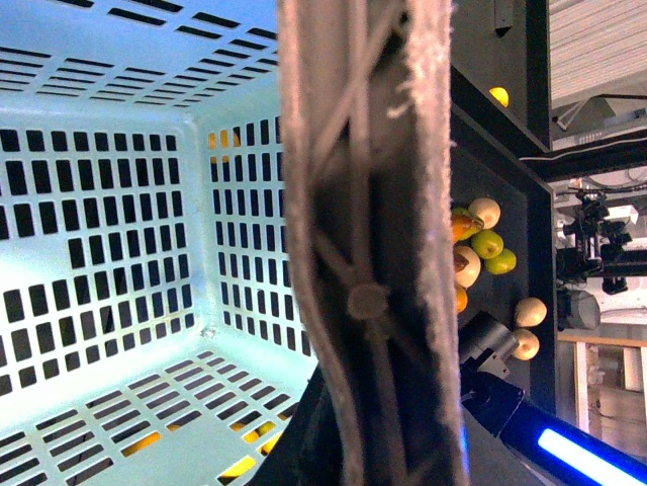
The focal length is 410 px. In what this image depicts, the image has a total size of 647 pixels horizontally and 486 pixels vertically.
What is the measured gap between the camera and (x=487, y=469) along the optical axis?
0.056 metres

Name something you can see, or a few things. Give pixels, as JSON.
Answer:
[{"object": "brown handle", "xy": [364, 203]}]

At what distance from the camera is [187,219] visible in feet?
1.081

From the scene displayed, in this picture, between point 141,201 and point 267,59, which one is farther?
point 141,201

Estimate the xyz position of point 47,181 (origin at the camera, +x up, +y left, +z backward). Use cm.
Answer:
(4.3, 17.9, -25.9)

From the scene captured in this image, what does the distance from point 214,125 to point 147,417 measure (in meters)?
0.213

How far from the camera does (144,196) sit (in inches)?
11.97

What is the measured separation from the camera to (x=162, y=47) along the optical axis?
187 mm

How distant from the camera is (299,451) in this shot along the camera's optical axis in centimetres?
5.7

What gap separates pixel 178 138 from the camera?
31.3 cm

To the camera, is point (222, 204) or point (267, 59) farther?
point (222, 204)

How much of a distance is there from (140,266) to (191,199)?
0.066 meters

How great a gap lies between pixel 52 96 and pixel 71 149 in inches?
1.34

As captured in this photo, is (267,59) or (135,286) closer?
(267,59)

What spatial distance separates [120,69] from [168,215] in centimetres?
12.9

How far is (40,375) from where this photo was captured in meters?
0.270

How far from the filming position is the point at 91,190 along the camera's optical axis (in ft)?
0.911

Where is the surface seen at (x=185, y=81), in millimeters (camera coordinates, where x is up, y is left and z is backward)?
(99, 82, -238)
